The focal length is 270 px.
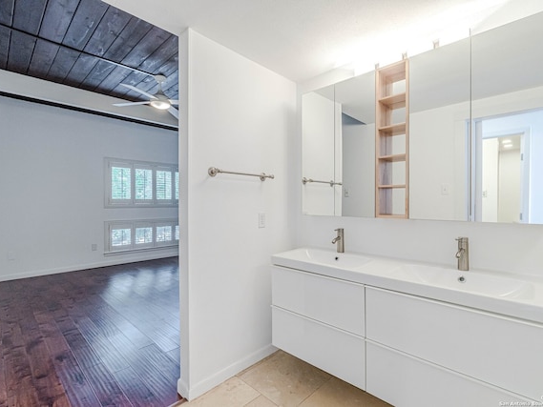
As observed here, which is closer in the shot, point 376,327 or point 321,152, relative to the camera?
point 376,327

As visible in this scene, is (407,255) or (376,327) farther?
(407,255)

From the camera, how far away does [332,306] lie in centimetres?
167

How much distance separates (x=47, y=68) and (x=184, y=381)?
4181mm

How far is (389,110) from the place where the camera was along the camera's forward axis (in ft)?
6.10

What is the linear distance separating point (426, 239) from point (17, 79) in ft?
17.4

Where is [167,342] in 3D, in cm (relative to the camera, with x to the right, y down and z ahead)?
(-93, 125, 247)

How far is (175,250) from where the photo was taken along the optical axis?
633 cm

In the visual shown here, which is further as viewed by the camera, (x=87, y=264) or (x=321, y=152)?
(x=87, y=264)

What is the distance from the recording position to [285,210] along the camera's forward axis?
8.02 feet

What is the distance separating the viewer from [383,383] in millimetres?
1441

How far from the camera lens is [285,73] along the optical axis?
2330mm

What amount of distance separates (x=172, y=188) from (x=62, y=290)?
2.94m

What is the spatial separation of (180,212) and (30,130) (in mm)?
4443

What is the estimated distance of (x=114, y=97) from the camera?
185 inches

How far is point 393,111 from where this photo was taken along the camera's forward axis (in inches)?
72.2

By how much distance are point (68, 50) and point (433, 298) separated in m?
4.07

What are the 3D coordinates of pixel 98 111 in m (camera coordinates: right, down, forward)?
(-2.99, -1.59, 4.80)

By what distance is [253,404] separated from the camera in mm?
1693

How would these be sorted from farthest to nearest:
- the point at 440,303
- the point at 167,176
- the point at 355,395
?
the point at 167,176
the point at 355,395
the point at 440,303

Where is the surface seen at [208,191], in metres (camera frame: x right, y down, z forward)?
(-0.43, -0.08, 1.87)

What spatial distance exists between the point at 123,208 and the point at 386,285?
542 cm

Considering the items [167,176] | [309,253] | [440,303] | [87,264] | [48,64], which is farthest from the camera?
[167,176]
